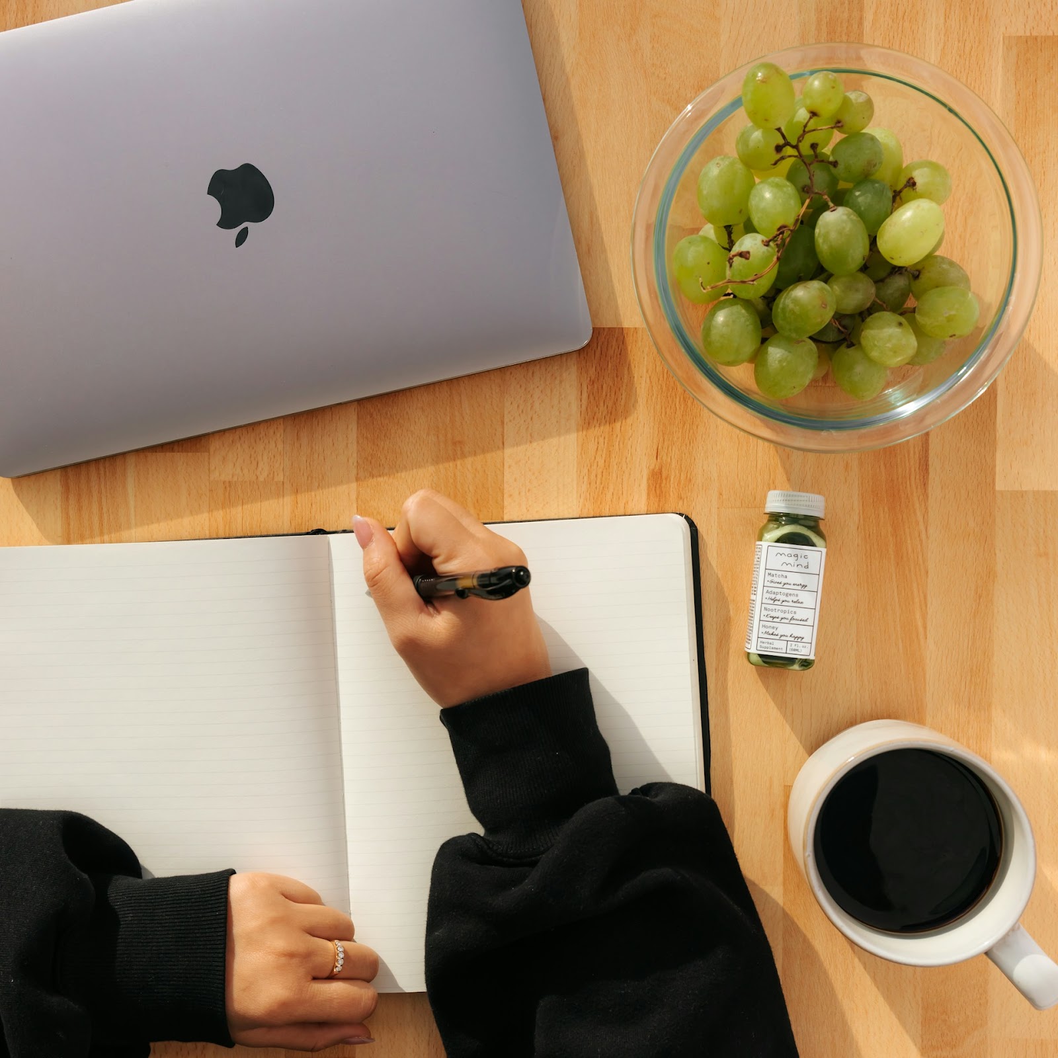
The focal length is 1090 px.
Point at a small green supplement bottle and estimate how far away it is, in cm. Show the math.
Pixel: (786, 583)
Edges: (777, 668), (797, 492)
Size in pixels = √((797 - 777)² + (668 - 492)²) = 177 px
Physical size ≈ 9.4 cm
Depth = focal length · physical size / size in pixels = 1090 · 9.4 / 177 = 57.9 cm
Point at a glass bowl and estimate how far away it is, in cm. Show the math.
Pixel: (968, 241)
Edges: (654, 342), (1029, 174)
Size in pixels = √((1029 - 654)² + (342 - 174)²) = 411 px
Physical size ≈ 20.5 cm
Depth = focal length · physical size / size in pixels = 1090 · 20.5 / 411 = 54.4 cm
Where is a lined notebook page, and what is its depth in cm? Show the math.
Pixel: (576, 633)
Edges: (352, 849), (690, 544)
Size in pixels = √((690 - 352)² + (849 - 544)²) = 455 px
Physical size ≈ 25.0 cm
Depth = focal length · physical size / size in pixels = 1090 · 25.0 / 455 = 59.9 cm
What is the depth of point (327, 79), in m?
0.56
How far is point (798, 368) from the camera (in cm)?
50.4
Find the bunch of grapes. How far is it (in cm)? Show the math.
Pixel: (821, 243)
Edges: (764, 63), (869, 399)
Size in pixels = √((869 - 764)² + (399 - 63)²) = 352 px
Physical size ≈ 16.0 cm
Depth = focal length · physical size / size in pixels = 1090 · 16.0 / 352 = 49.5 cm
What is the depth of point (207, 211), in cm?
56.2
